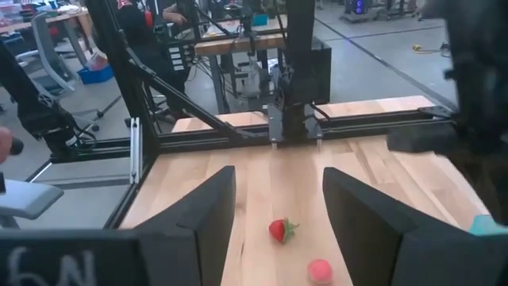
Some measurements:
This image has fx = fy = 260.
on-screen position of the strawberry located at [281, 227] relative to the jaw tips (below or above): Below
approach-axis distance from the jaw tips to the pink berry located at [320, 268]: 6 inches
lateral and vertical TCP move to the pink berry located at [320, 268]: Right 3 inches, down 8 inches
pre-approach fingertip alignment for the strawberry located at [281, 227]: Right 1 inch, down 8 inches
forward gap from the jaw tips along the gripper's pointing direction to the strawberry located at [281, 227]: 9 inches
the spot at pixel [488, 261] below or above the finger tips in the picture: Below
